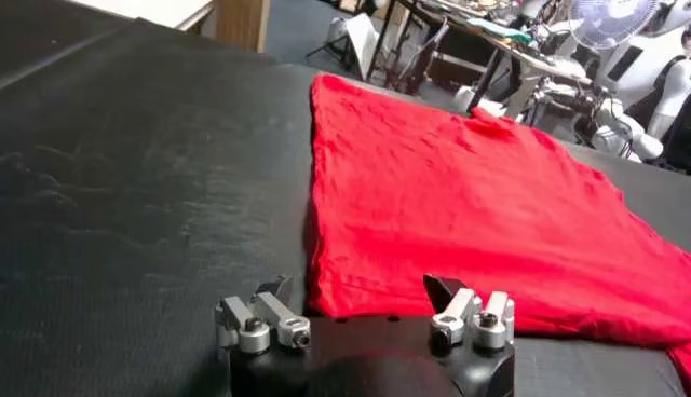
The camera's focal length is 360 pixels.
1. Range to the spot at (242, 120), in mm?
399 mm, roughly.
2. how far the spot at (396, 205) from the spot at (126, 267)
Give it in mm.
232 mm
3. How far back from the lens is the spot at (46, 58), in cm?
37.9 cm, roughly.
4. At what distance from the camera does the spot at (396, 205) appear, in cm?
The depth is 35.2 cm.
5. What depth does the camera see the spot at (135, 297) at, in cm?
It's 20.4 cm away.
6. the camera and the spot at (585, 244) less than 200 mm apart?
no
